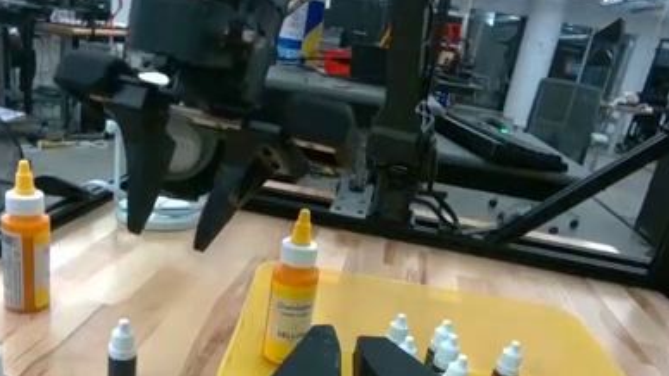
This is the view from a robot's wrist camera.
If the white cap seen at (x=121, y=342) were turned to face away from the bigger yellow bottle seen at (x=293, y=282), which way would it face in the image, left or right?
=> left
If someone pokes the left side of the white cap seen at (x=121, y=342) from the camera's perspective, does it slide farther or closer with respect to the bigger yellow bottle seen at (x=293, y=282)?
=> closer
